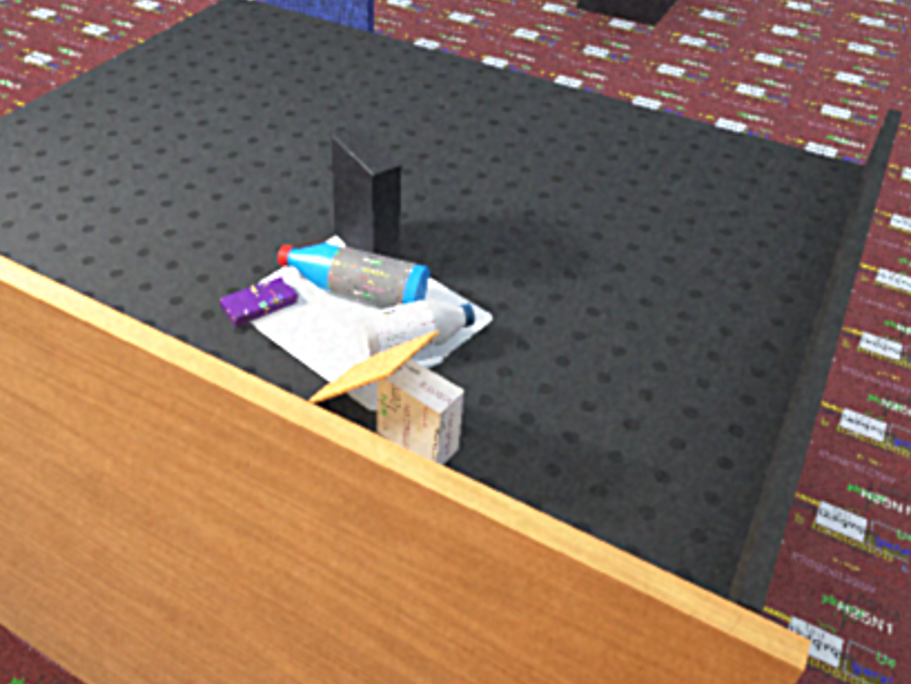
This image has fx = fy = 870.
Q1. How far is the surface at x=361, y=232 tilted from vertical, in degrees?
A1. approximately 0°

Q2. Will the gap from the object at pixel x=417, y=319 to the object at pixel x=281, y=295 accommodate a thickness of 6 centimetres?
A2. yes

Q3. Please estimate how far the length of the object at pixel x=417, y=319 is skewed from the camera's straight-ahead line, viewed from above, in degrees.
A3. approximately 65°

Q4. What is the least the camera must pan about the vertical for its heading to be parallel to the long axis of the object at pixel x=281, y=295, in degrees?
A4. approximately 51°

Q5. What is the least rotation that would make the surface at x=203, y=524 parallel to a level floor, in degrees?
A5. approximately 90°

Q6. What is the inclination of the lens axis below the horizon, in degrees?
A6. approximately 44°

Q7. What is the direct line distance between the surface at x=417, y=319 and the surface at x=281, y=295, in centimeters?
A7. approximately 20 centimetres

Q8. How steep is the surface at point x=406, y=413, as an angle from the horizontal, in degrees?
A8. approximately 90°

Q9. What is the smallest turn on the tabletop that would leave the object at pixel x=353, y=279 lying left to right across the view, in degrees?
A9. approximately 17°

